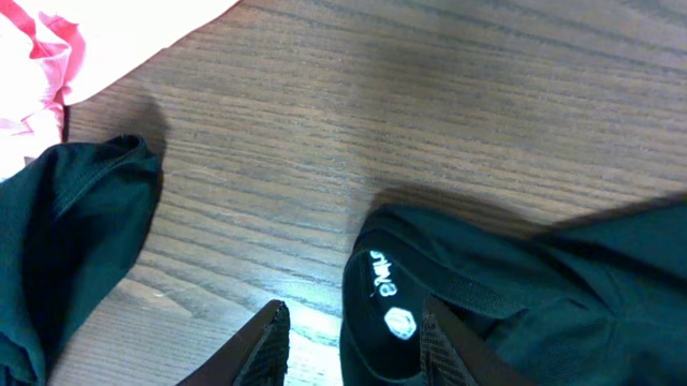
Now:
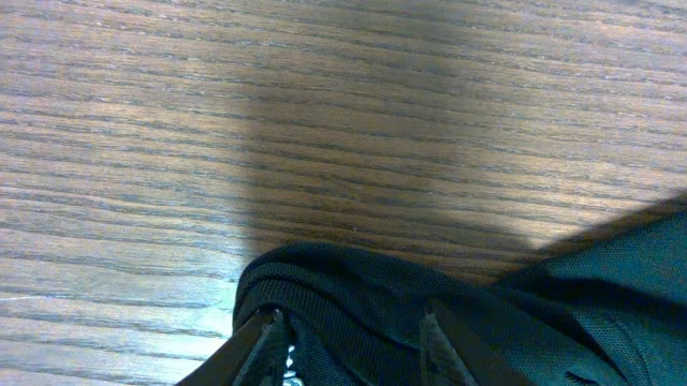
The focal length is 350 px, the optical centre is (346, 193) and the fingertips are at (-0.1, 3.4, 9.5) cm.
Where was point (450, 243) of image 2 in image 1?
[502, 211]
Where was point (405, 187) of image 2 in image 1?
[475, 171]
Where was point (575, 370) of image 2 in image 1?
[569, 297]
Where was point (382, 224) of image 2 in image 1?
[458, 194]
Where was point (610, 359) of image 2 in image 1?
[595, 292]
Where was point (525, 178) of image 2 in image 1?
[556, 173]
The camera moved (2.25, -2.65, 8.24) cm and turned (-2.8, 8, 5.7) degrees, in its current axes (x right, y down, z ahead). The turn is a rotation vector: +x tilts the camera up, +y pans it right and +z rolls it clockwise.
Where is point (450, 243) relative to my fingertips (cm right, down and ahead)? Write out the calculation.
Same point in image 1: (502, 211)
Lens distortion: small
With the camera's turn undone = (502, 211) rotated by (2.8, -8, -5.7) degrees = (447, 181)
Disparity in y = 181 - 243 = -62 px
Pixels from centre = 181 - 193 = -12 px
Depth = (focal length · move down - pixels from centre · move ahead) / disparity = (350 · (-2.65) - (-12) · 8.24) / (-62) = (-927.5 - (-98.88)) / (-62) = -828.62 / (-62) = 13.4 cm
Right of the camera = (x - centre x) · depth / focal length = (450 - 346) · 13.4 / 350 = 4.0 cm
Down from the camera = (y - centre y) · depth / focal length = (243 - 193) · 13.4 / 350 = 1.9 cm
From the fingertips = (right, down, depth) - fingertips = (4.0, 1.9, 13.4) - (-0.1, 3.4, 9.5) = (4.1, -1.5, 3.9) cm
If I closed now, would that point be between the fingertips? no
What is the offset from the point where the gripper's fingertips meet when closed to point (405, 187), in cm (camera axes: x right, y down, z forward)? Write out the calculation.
Same point in image 1: (475, 171)
Lens distortion: small
With the camera's turn undone = (475, 171) rotated by (2.8, -8, -5.7) degrees = (419, 145)
Disparity in y = 145 - 187 = -42 px
Pixels from centre = 145 - 193 = -48 px
Depth = (focal length · move down - pixels from centre · move ahead) / disparity = (350 · (-2.65) - (-48) · 8.24) / (-42) = (-927.5 - (-395.52)) / (-42) = -531.98 / (-42) = 12.7 cm
Right of the camera = (x - centre x) · depth / focal length = (405 - 346) · 12.7 / 350 = 2.1 cm
Down from the camera = (y - centre y) · depth / focal length = (187 - 193) · 12.7 / 350 = -0.2 cm
From the fingertips = (right, down, depth) - fingertips = (2.1, -0.2, 12.7) - (-0.1, 3.4, 9.5) = (2.2, -3.6, 3.2) cm
If I closed now, would that point be between the fingertips? no
